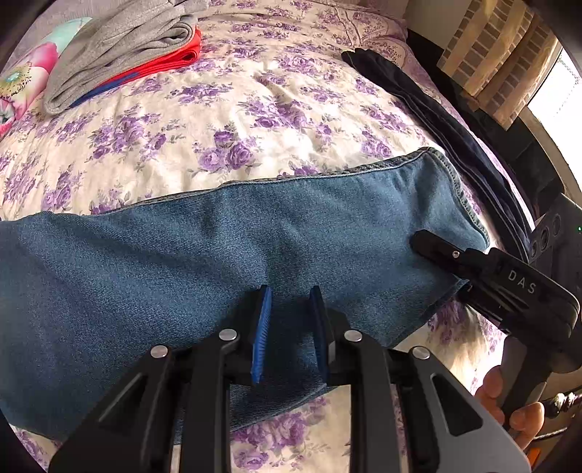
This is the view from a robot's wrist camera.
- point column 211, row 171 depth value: 0.147 metres
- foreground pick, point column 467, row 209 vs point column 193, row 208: point column 193, row 208
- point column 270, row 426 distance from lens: 0.083 metres
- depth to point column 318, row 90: 0.243 metres
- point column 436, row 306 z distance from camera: 0.123 metres
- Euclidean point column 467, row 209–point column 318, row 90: 0.225 metres
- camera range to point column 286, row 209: 0.125 metres
